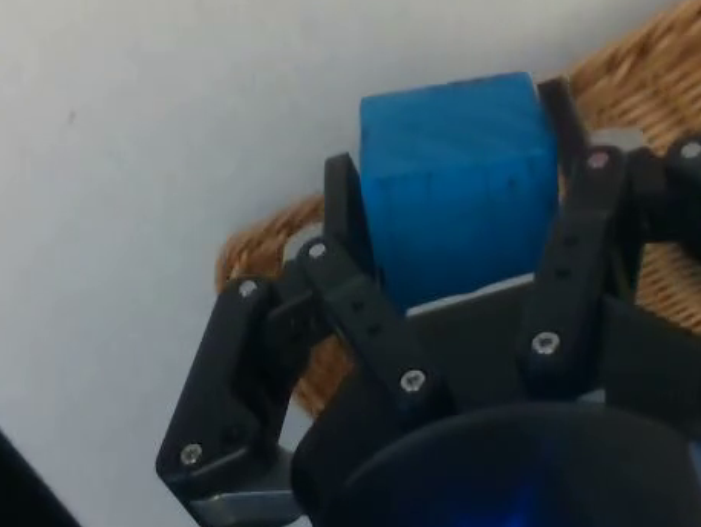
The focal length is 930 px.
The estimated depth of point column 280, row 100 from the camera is 42 centimeters.
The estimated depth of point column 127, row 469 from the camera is 59 centimeters.
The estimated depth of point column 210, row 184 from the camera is 45 centimeters.
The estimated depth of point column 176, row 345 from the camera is 52 centimeters.
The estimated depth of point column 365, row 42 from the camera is 40 centimeters.
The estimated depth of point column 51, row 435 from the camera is 58 centimeters.
